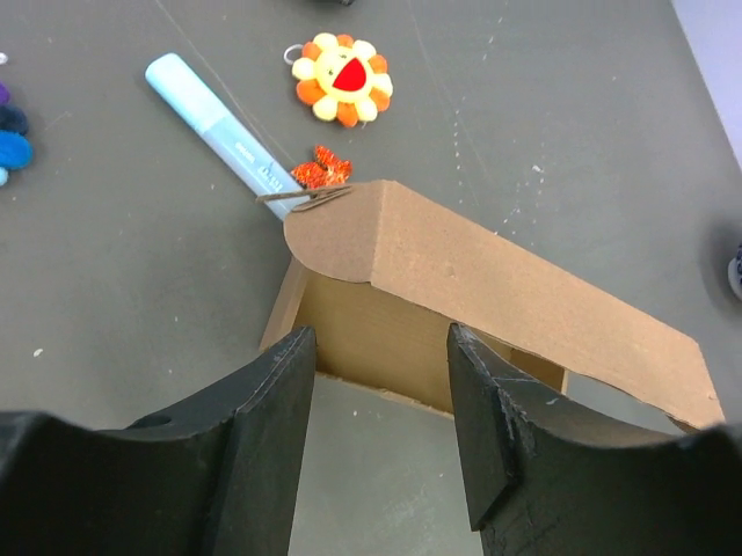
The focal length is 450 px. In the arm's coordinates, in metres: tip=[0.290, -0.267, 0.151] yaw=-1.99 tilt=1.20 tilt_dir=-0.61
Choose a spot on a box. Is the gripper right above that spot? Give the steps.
Box: pixel (387, 266)
Where the gripper would land: (283, 368)
Gap right in the image ≈ -0.004 m
Gap up in the image ≈ 0.020 m
Image right, in the arm's axes = (cos(yaw), sin(yaw)) = (cos(-1.99), sin(-1.99)) = (-0.407, -0.913)
Image up, in the arm's axes = (-sin(yaw), cos(yaw)) = (0.913, -0.407)
Move = gap right * image right + gap up * image up = -0.004 * (-0.407, -0.913) + 0.020 * (0.913, -0.407) = (0.020, -0.004) m
Target = tip + move = (0.290, -0.267) + (0.020, -0.004) = (0.310, -0.271) m
Distance to move = sqrt(0.020^2 + (-0.004)^2) = 0.02040 m
Lined up (within 0.02 m)? 0.02040 >= 0.02, so no
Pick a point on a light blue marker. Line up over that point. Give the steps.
Light blue marker: pixel (168, 74)
Where the gripper would land: (283, 368)
Gap right in the image ≈ -0.081 m
Gap up in the image ≈ 0.158 m
Image right, in the arm's axes = (cos(yaw), sin(yaw)) = (cos(-1.99), sin(-1.99)) = (-0.407, -0.913)
Image up, in the arm's axes = (-sin(yaw), cos(yaw)) = (0.913, -0.407)
Move = gap right * image right + gap up * image up = -0.081 * (-0.407, -0.913) + 0.158 * (0.913, -0.407) = (0.177, 0.010) m
Target = tip + move = (0.290, -0.267) + (0.177, 0.010) = (0.467, -0.257) m
Distance to move = sqrt(0.177^2 + 0.010^2) = 0.177 m
Already lined up (within 0.02 m)? 0.177 >= 0.02, so no
